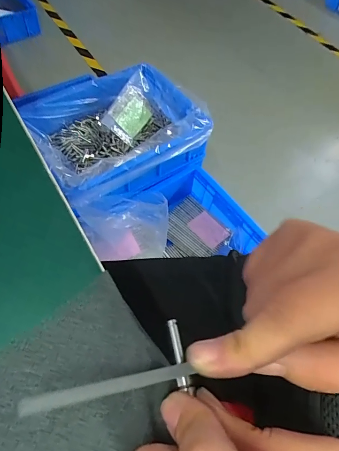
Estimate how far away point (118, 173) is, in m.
0.793
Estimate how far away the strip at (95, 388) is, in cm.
12.4
